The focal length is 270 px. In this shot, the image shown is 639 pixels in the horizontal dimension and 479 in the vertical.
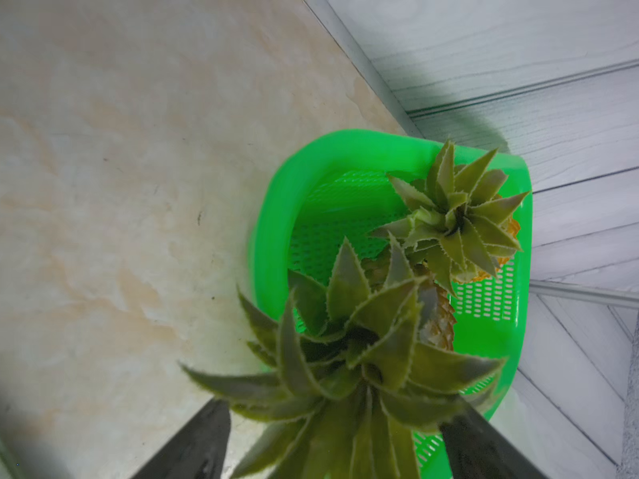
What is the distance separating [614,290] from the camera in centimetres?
58.8

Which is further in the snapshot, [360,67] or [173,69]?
[360,67]

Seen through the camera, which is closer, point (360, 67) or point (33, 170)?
point (33, 170)

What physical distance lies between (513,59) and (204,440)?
318mm

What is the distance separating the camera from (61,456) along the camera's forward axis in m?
0.140

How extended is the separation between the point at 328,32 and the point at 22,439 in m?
0.317

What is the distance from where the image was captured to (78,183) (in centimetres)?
14.3

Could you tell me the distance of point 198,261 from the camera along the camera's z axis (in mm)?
180

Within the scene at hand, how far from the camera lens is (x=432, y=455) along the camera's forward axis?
23.3 centimetres

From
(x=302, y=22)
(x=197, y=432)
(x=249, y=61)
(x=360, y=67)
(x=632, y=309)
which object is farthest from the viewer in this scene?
(x=632, y=309)

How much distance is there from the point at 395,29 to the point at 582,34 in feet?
0.448

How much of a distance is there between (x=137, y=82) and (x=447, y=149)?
18.5 cm

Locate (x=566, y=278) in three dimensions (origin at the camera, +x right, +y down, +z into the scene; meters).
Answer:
(0.591, 0.087, 0.614)

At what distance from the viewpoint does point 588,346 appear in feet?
1.971

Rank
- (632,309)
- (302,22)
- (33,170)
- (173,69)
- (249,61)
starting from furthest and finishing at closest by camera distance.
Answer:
(632,309) > (302,22) > (249,61) > (173,69) > (33,170)

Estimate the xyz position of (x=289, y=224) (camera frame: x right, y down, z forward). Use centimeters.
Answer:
(-1.2, -0.5, 11.4)

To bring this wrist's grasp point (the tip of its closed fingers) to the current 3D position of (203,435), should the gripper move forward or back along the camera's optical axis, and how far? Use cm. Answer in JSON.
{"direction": "back", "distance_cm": 1.9}

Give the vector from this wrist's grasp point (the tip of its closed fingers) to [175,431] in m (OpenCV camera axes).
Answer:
(-0.099, 0.064, 0.083)

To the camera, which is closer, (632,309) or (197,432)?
(197,432)

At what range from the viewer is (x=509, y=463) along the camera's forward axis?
0.196 feet

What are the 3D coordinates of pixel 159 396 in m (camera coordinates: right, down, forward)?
(-0.101, 0.093, 0.168)

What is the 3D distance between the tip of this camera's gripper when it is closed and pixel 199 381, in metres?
0.044

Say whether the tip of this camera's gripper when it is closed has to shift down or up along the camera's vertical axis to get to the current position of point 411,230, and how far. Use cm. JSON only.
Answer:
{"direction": "up", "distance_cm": 6.1}

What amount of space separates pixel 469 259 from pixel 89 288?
228mm

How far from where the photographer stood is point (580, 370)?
1.958 ft

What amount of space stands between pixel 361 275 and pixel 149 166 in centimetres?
13.8

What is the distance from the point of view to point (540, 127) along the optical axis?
0.939 ft
